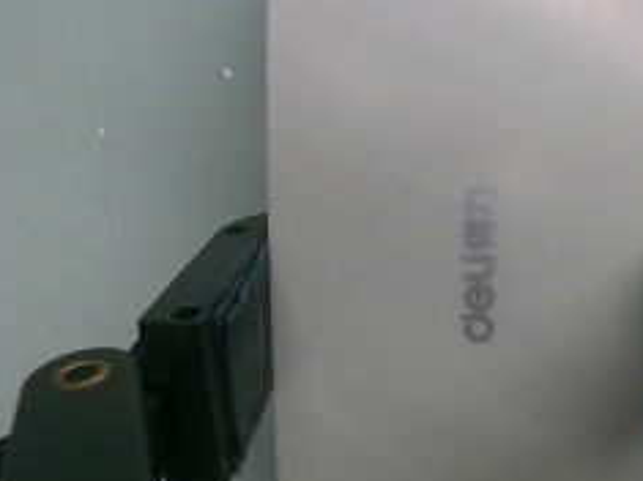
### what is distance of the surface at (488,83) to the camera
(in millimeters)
about 85 mm

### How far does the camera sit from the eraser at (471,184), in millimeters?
about 86 mm

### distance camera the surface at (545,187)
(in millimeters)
about 84 mm

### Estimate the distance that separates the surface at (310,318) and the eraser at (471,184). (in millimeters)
about 32 mm

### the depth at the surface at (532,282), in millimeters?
about 86 mm

